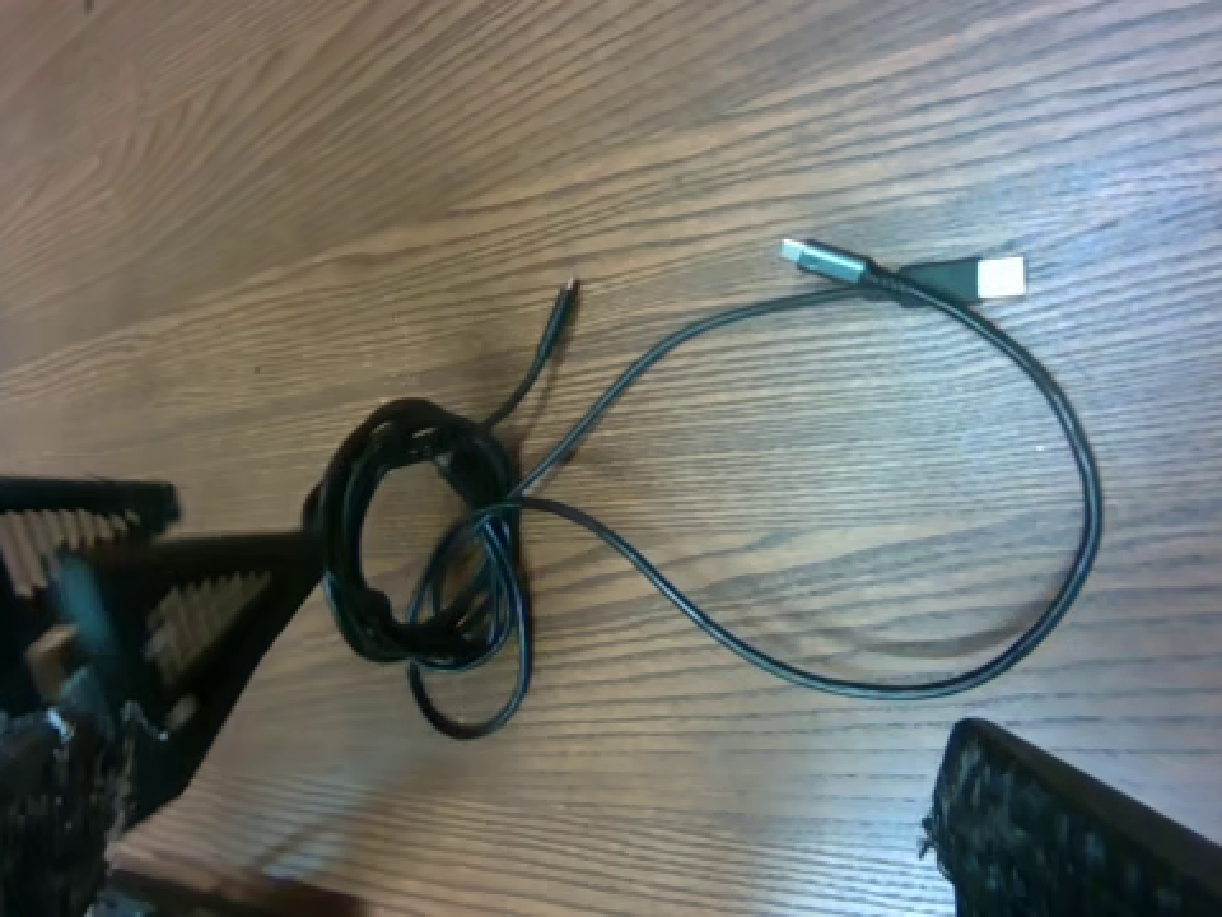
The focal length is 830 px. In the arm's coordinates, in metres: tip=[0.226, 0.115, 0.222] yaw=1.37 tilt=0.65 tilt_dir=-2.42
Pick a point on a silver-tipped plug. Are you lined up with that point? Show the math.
Silver-tipped plug: at (905, 268)
Where the gripper would land, going straight down: (883, 526)
Error right in the image ≈ 0.005 m
Error up in the image ≈ 0.091 m
Image right, in the arm's axes = (cos(yaw), sin(yaw)) = (cos(1.37), sin(1.37)) = (0.199, 0.980)
Image up, in the arm's axes = (-sin(yaw), cos(yaw)) = (-0.980, 0.199)
Move = error right · image right + error up · image up = 0.005 · (0.199, 0.980) + 0.091 · (-0.980, 0.199) = (-0.088, 0.023) m
Goal = tip + move = (0.226, 0.115) + (-0.088, 0.023) = (0.138, 0.138) m
Distance to move = √((-0.088)² + 0.023²) = 0.091 m
Lined up (within 0.02 m)? 0.091 ≥ 0.02, so no
